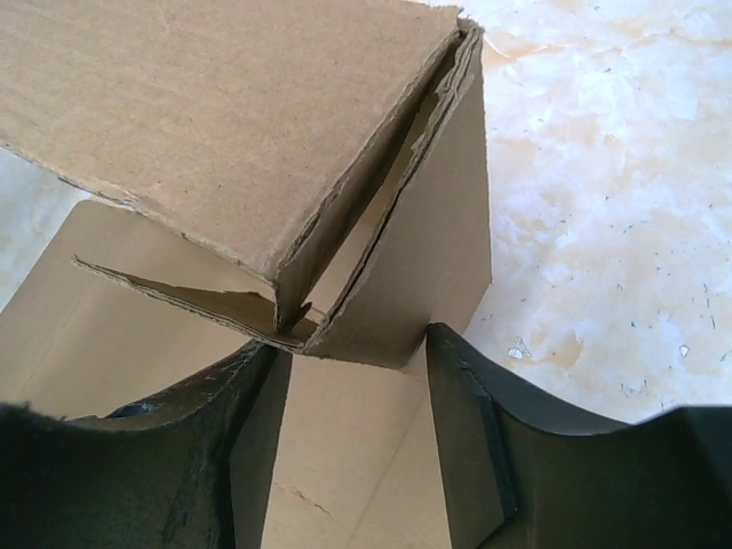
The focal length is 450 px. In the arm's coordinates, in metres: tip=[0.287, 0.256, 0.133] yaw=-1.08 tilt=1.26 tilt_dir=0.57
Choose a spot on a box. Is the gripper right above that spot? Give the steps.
Box: pixel (283, 132)
Going straight down, the gripper lands at: (354, 338)
Gap right in the picture ≈ 0.004 m
Gap up in the picture ≈ 0.023 m
Picture right, in the arm's axes = (cos(yaw), sin(yaw)) = (cos(-1.08), sin(-1.08)) = (0.471, -0.882)
Picture up, in the arm's axes = (-sin(yaw), cos(yaw)) = (0.882, 0.471)
Move = gap right × picture right + gap up × picture up = 0.004 × (0.471, -0.882) + 0.023 × (0.882, 0.471) = (0.022, 0.007) m
Goal = tip + move = (0.287, 0.256) + (0.022, 0.007) = (0.309, 0.263) m
Length of the move = √(0.022² + 0.007²) = 0.023 m
Lined up (within 0.02 m)? 0.023 ≥ 0.02, so no
